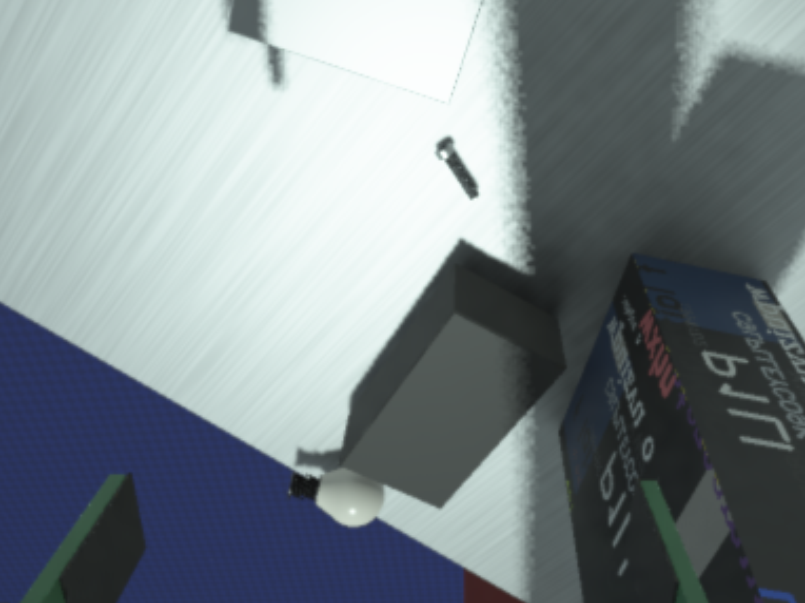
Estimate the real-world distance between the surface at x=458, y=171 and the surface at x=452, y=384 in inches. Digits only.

2.8

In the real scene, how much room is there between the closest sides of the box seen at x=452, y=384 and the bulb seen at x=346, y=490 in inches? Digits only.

0.7

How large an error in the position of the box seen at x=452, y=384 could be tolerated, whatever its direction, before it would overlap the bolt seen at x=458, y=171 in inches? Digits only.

1.0

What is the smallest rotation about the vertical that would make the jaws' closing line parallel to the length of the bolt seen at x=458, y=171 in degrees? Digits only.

57

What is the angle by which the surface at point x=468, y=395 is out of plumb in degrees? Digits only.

90

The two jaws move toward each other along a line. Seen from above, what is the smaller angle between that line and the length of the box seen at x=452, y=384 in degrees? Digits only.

60

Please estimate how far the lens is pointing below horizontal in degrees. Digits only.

57

